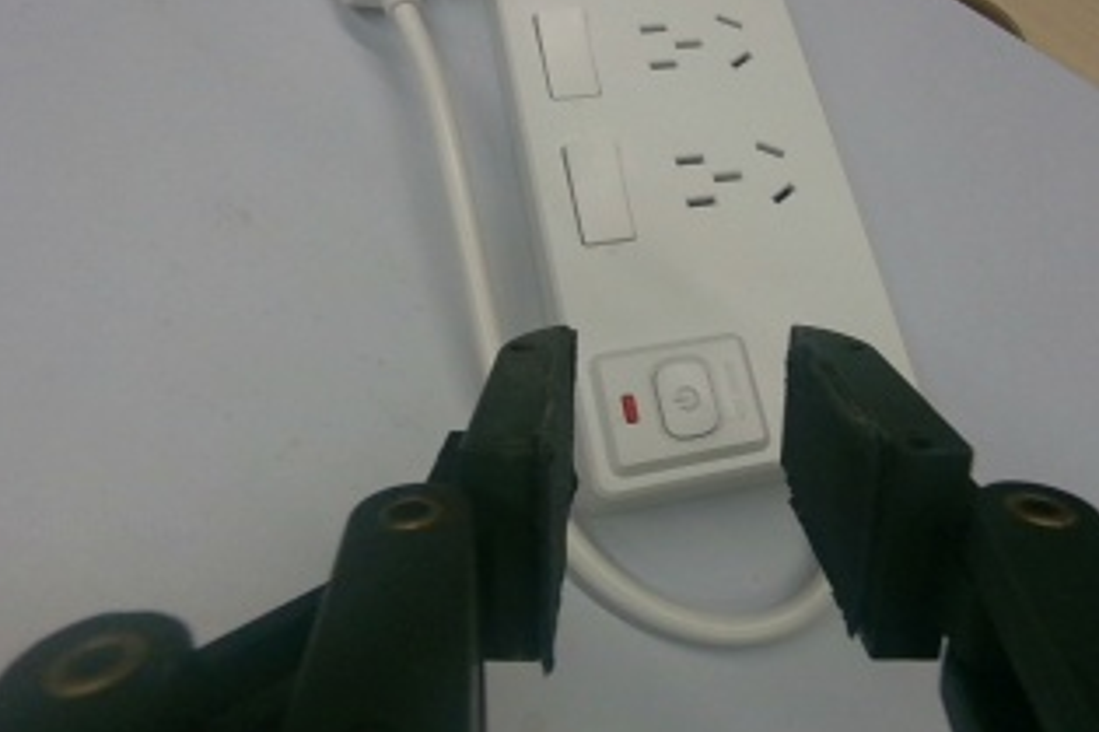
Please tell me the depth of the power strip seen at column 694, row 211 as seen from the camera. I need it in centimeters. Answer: I'd say 20 centimeters.
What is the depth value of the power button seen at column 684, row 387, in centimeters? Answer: I'd say 18 centimeters.
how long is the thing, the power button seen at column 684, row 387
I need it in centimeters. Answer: It's 2 centimeters long.
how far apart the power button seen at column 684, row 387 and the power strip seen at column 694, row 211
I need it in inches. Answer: About 2 inches apart.
